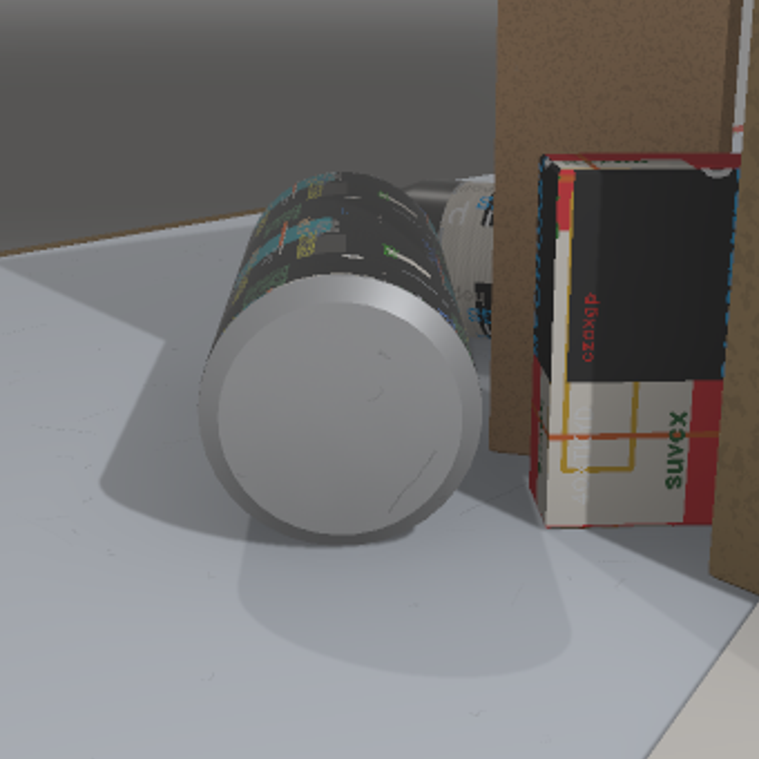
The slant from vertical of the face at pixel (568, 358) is 0 deg.
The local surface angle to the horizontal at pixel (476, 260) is 78 deg.
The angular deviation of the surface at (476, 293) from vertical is 12 deg.
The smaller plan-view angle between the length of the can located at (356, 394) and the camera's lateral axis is 89 deg.
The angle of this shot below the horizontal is 16 deg.
